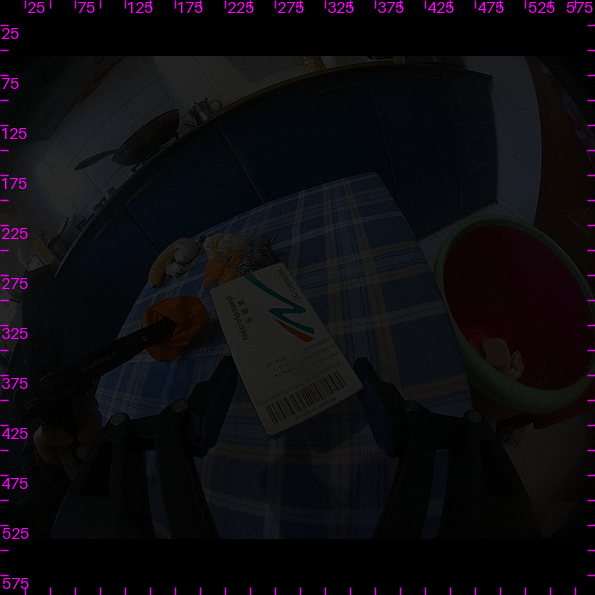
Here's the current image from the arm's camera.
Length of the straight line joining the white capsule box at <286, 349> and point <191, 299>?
The distance is about 0.153 m.
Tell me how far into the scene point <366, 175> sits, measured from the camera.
Maybe 0.371 m.
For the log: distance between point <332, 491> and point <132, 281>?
Somewhere around 0.892 m.
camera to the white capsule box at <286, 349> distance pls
0.105 m, roughly.
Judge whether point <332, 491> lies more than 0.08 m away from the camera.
Yes.
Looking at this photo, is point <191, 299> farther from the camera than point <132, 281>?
No.
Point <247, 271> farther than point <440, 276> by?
Looks like 0.042 m.
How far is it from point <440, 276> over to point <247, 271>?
It comes to 0.202 m.
